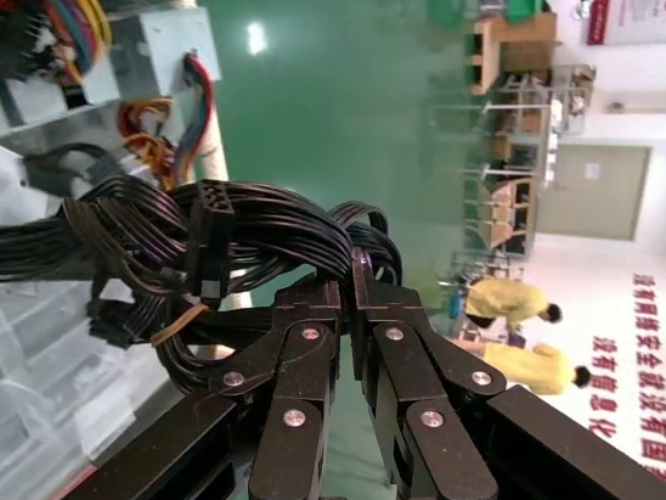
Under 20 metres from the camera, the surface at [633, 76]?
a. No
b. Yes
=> b.
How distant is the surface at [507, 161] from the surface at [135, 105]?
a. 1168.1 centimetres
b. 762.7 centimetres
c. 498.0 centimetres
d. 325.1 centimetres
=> b.
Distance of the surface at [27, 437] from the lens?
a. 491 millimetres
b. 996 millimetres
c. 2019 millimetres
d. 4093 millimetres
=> a.
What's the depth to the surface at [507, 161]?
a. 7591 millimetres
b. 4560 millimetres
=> a.
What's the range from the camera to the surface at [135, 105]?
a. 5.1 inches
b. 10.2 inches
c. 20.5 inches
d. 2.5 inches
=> c.
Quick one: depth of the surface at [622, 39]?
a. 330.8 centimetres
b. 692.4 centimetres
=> b.
